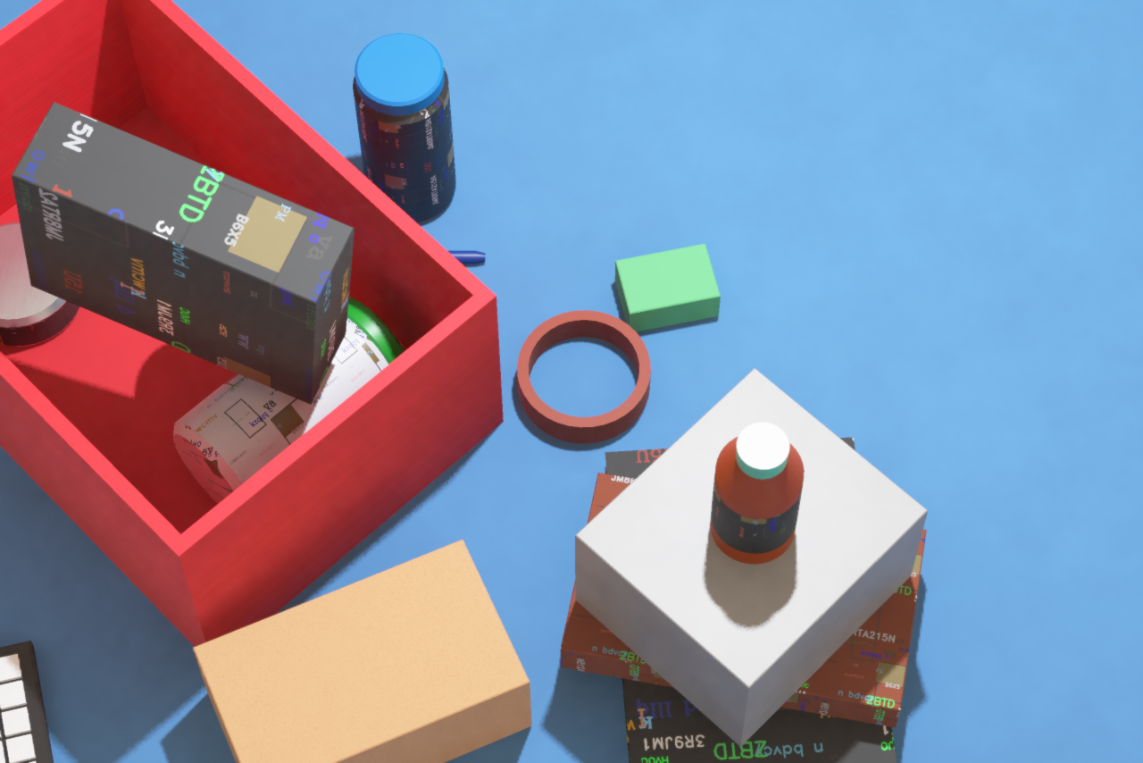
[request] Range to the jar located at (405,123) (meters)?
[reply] About 1.79 m
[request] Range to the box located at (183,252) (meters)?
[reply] About 1.58 m
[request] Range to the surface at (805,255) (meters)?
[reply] About 1.89 m
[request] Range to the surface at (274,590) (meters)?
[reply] About 1.73 m
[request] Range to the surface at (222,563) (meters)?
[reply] About 1.64 m
